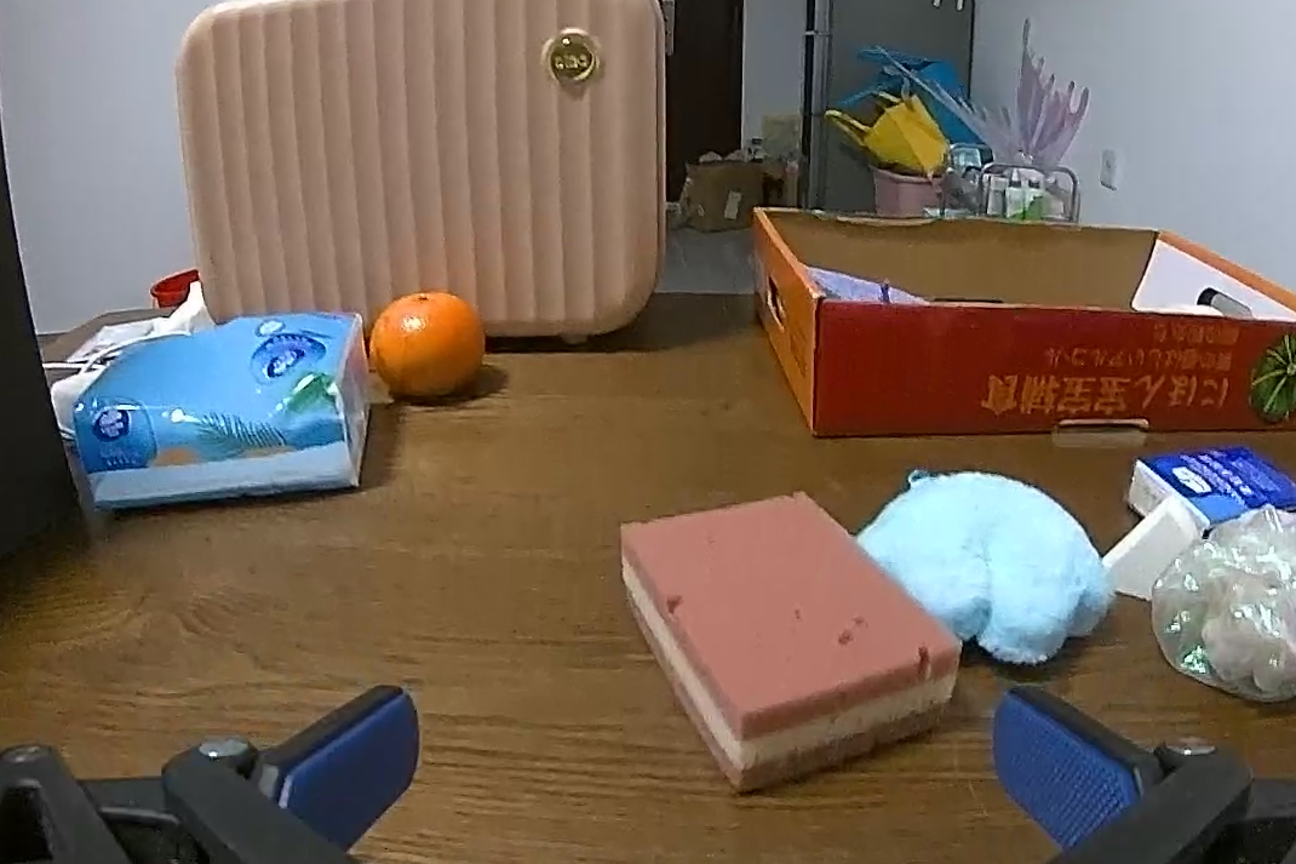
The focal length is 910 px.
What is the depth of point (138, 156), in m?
2.44
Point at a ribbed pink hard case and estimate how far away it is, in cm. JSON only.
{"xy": [420, 116], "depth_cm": 47.6}
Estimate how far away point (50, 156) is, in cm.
240.4
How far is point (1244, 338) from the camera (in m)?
0.43
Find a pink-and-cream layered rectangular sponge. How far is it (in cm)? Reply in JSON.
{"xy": [797, 658], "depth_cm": 24.4}
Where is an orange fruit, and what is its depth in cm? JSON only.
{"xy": [426, 341], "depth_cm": 46.3}
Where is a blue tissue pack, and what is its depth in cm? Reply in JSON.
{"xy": [252, 407], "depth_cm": 36.1}
